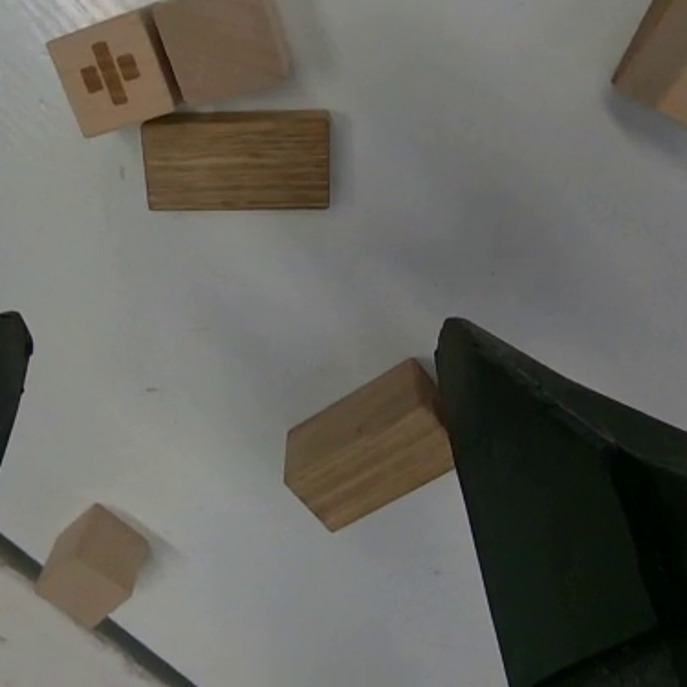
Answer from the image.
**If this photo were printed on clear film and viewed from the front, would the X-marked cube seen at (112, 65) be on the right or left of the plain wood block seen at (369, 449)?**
left

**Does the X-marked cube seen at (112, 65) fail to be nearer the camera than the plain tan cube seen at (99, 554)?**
no

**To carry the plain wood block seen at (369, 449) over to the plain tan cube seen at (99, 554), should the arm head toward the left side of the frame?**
yes

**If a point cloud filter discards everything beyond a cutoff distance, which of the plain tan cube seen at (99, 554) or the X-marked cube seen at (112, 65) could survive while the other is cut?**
the X-marked cube

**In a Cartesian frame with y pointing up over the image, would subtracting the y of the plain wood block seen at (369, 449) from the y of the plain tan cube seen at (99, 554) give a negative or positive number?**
negative

